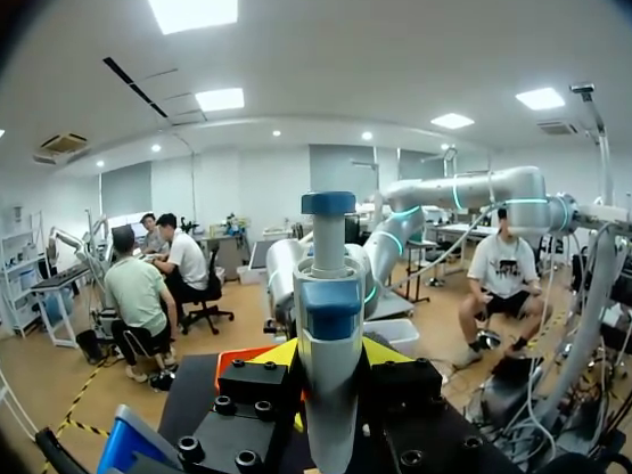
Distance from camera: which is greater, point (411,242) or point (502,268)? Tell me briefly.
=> For point (411,242) versus point (502,268), the deeper object is point (411,242).
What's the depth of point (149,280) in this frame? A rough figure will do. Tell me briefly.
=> The distance from the camera to point (149,280) is 134 centimetres.
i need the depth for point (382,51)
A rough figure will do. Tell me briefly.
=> Relative to the camera, point (382,51) sits at a depth of 174 centimetres.
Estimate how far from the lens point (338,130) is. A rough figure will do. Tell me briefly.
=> The distance between the lens and point (338,130) is 433 centimetres.
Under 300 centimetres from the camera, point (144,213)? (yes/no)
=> No
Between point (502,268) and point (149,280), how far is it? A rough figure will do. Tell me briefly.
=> The direct distance between point (149,280) and point (502,268) works out to 246 centimetres.
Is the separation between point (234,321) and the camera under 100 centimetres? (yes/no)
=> No
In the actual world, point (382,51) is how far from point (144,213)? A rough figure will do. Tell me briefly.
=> In the real scene, point (382,51) and point (144,213) are separated by 544 centimetres, point to point.
